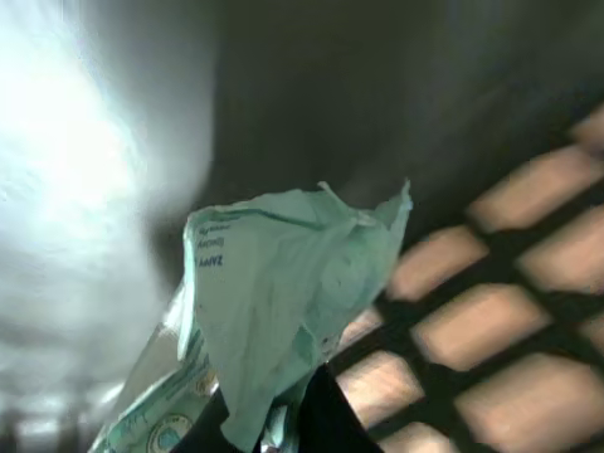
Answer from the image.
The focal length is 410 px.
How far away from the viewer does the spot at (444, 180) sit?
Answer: approx. 14.4 centimetres
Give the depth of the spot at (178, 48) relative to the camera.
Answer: approx. 9.7 centimetres
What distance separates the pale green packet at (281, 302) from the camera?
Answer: approx. 8.0 centimetres
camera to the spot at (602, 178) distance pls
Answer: approx. 12.2 centimetres
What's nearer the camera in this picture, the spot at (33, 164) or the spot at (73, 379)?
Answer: the spot at (33, 164)
